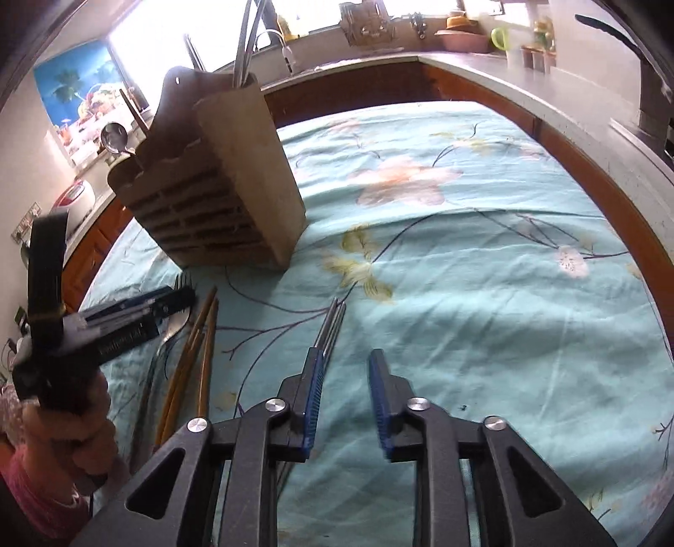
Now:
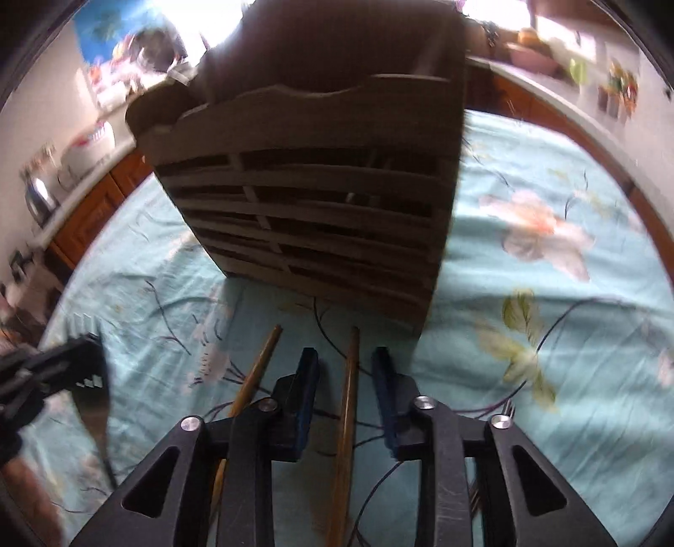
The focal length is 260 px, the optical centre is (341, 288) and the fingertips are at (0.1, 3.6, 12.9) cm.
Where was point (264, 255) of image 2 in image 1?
[191, 243]
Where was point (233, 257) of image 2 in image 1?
[179, 251]
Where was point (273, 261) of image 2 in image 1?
[196, 245]
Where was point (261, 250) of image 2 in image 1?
[189, 241]
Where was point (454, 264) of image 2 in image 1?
[316, 223]
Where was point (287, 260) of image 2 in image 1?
[200, 241]
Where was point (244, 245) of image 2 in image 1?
[181, 241]
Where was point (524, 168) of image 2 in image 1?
[404, 140]
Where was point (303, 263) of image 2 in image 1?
[208, 242]
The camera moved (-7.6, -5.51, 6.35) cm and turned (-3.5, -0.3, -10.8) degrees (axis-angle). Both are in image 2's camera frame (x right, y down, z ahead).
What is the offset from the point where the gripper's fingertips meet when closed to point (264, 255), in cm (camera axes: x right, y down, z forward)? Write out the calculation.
In image 1: (191, 243)
Lens distortion: too large to triangulate
Estimated depth: about 12.2 cm
Right of the camera: about -3.8 cm
Down from the camera: about -1.6 cm
From the fingertips = (right, down, depth) - fingertips = (-3.8, -1.6, 12.2) - (0.1, 3.6, 12.9) = (-3.9, -5.2, -0.7) cm
If I closed now, would that point be between the fingertips? no
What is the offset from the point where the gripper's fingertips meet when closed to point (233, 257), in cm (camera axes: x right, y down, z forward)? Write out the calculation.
In image 1: (179, 251)
Lens distortion: too large to triangulate
Estimated depth: about 13.8 cm
Right of the camera: about -6.2 cm
Down from the camera: about -1.7 cm
From the fingertips = (right, down, depth) - fingertips = (-6.2, -1.7, 13.8) - (0.1, 3.6, 12.9) = (-6.3, -5.3, 0.9) cm
If I closed now, would that point be between the fingertips? no
